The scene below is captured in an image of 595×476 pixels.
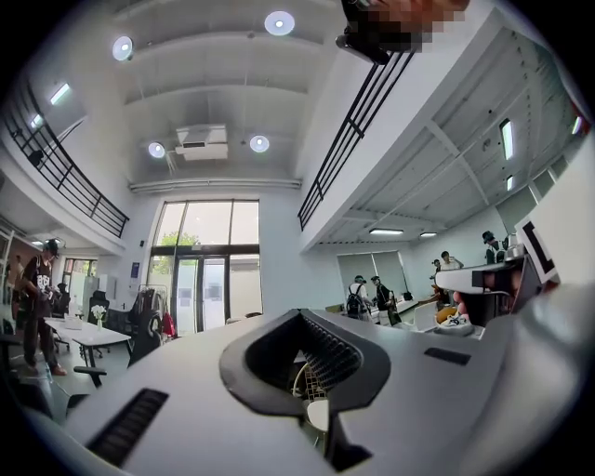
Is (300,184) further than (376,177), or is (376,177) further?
(300,184)

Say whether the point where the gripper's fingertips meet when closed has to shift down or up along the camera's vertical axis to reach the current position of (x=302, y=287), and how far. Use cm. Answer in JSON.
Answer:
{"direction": "down", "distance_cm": 135.0}

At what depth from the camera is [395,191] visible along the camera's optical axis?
2.290m

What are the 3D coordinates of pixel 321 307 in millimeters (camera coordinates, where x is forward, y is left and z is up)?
(3922, -728, -2003)

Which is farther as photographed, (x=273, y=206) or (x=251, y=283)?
(x=273, y=206)

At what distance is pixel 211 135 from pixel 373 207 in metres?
4.630

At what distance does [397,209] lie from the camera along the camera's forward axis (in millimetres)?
2952

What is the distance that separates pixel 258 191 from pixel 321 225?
2993mm

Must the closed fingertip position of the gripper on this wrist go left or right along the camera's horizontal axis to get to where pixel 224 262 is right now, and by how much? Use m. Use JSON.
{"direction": "left", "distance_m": 2.151}

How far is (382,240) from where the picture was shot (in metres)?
5.211

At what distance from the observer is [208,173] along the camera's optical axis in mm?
4336

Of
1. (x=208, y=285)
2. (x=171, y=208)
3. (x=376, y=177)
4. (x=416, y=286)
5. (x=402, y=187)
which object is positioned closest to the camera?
(x=376, y=177)

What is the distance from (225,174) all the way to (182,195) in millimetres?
1711

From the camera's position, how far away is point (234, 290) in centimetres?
368.9

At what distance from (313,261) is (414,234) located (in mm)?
4546

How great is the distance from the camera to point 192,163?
4.137 m

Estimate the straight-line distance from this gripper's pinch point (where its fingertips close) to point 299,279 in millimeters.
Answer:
4126

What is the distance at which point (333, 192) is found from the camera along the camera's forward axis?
8.265 ft

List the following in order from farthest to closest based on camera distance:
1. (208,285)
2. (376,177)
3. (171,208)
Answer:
(171,208), (208,285), (376,177)

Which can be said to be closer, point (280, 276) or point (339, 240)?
point (280, 276)

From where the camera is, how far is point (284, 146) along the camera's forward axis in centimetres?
451.4

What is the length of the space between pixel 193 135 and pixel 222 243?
322.3cm

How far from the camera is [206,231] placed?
13.447 feet

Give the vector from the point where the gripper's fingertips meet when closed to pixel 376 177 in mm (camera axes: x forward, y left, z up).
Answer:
(1500, -1045, 884)

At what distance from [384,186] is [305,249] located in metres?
2.591

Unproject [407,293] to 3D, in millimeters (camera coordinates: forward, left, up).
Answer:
(4833, -4687, -2252)

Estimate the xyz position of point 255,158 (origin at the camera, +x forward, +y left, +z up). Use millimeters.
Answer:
(4813, 1585, 3126)
